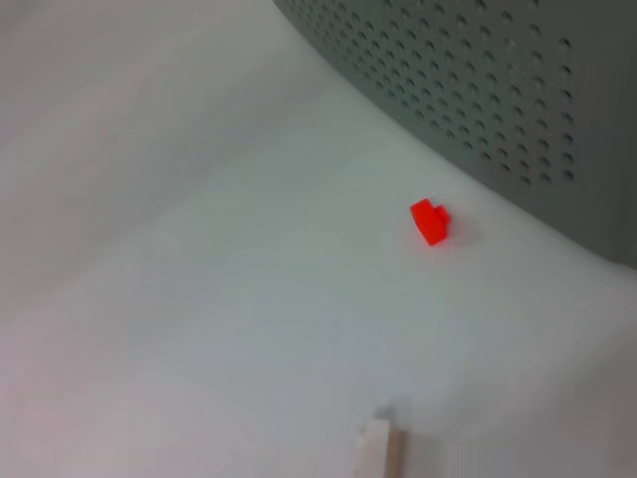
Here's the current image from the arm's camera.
Would you say the red block seen at (431, 222) sits under 30 inches away from the camera? True or false?
Answer: true
closer to camera: the spot at (555, 35) or the spot at (75, 167)?
Answer: The spot at (555, 35) is closer to the camera.
I need to know which is nearer the camera, the spot at (347, 75) or the white block seen at (380, 447).
Answer: The white block seen at (380, 447) is closer.
Which sits further from the lens, the spot at (407, 16) or the spot at (506, 68)?
Answer: The spot at (407, 16) is deeper.
Depth of the bin wall seen at (498, 91) from the viewer? Round it.
Answer: Maybe 8 inches.
